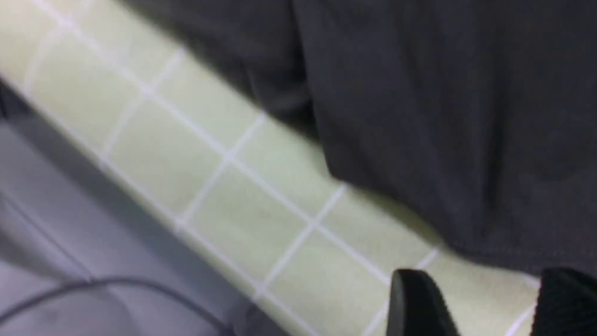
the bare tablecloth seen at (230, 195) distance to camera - 251 mm.
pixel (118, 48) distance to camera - 253 mm.
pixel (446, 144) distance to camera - 223 mm.
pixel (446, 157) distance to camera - 224 mm.
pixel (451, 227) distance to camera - 227 mm.
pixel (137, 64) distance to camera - 253 mm.
